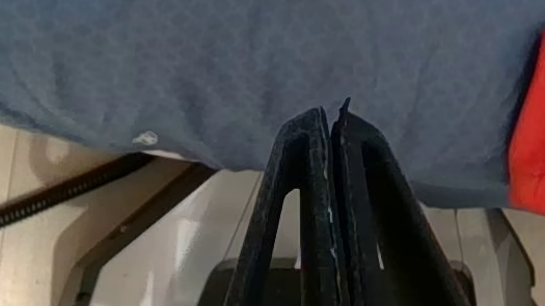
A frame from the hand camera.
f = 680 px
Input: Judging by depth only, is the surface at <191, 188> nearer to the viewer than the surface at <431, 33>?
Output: No.
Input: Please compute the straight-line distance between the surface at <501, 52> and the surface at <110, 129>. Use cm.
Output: 17.4 centimeters.
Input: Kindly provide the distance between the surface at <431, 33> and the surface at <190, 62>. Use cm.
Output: 9.2 centimeters.
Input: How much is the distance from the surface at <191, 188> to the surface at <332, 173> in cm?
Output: 47.4 centimeters.
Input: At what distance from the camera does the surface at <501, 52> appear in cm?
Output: 27.1 centimeters.
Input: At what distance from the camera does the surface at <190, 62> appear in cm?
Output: 25.4 centimeters.
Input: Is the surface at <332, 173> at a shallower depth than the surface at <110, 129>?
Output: Yes.
